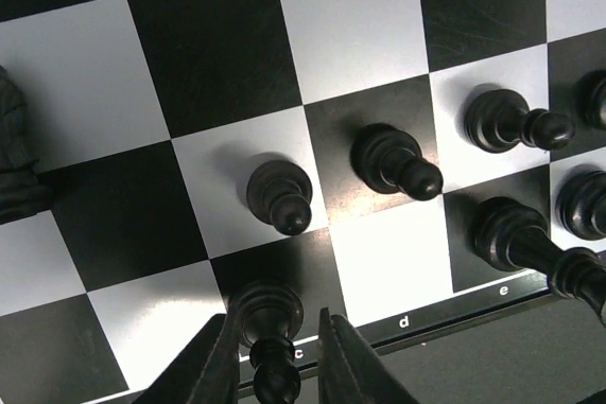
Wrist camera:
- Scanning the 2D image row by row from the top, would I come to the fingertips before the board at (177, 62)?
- No
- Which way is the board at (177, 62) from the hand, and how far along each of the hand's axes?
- Left 2.3 centimetres / up 5.8 centimetres / forward 2.1 centimetres
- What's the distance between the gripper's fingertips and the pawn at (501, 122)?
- About 7.1 centimetres
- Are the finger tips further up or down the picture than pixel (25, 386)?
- Up
